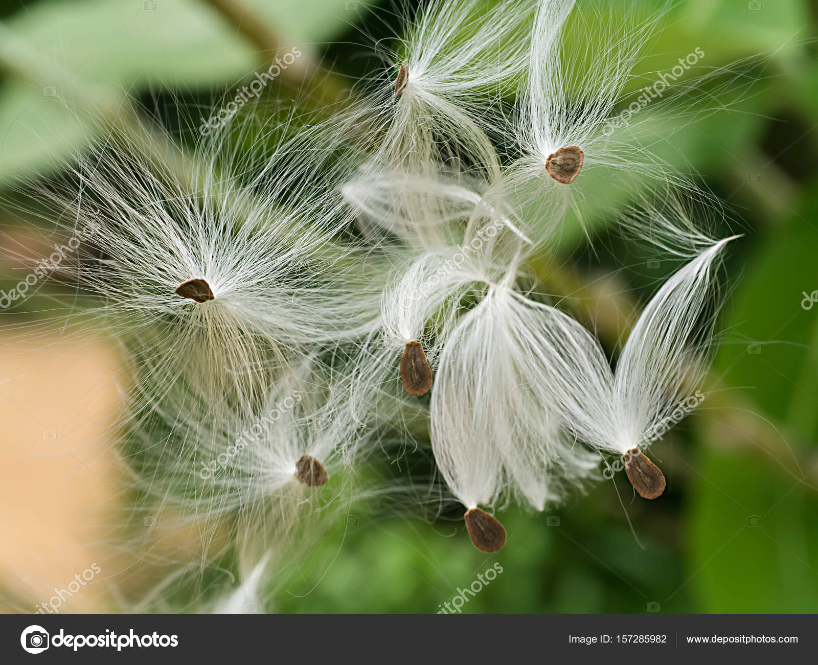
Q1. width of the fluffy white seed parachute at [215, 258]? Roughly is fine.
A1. 4 cm

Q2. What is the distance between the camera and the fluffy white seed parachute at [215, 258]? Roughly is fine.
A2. 11 cm

